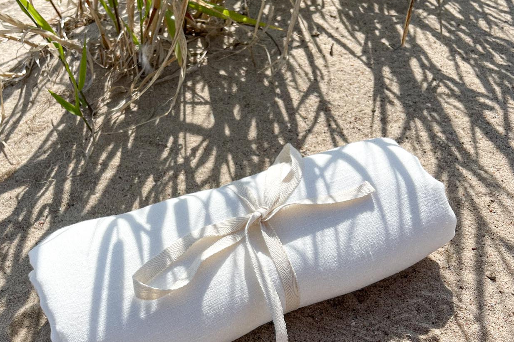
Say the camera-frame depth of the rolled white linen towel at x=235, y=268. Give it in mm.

About 668 mm

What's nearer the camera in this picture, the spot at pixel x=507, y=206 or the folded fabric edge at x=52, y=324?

The folded fabric edge at x=52, y=324

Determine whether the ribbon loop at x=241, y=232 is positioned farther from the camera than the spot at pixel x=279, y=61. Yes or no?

No

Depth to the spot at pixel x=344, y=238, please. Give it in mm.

About 689 mm

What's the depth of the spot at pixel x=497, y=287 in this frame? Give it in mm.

About 735 mm

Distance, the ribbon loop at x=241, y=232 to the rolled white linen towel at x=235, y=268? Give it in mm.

About 28 mm

